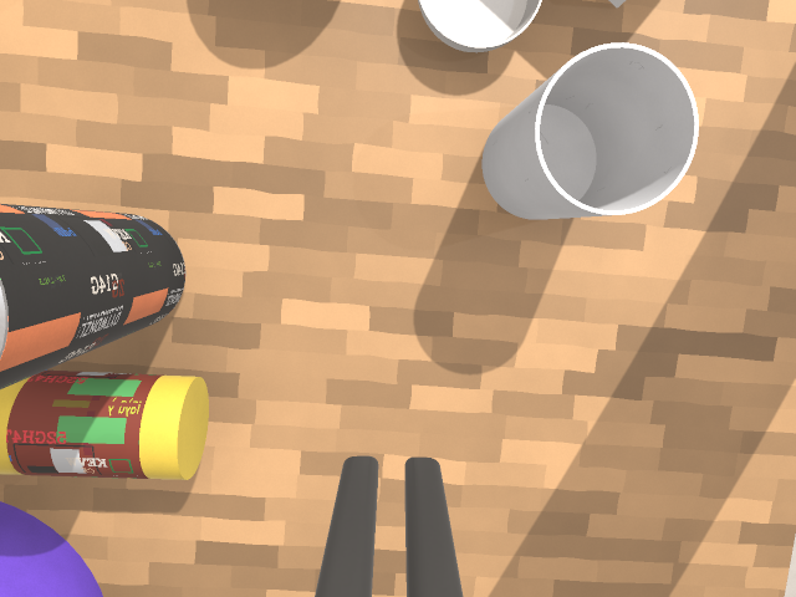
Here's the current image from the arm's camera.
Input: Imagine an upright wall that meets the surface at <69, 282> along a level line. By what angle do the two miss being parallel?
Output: 0 deg
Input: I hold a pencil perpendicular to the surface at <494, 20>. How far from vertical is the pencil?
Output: 0 deg
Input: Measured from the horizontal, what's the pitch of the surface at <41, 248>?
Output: 90 deg
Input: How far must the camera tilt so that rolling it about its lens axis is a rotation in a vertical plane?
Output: 82 deg
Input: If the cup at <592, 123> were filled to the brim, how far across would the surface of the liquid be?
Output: 5.1 centimeters
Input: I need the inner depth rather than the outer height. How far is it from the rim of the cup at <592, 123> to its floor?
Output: 7.5 centimeters
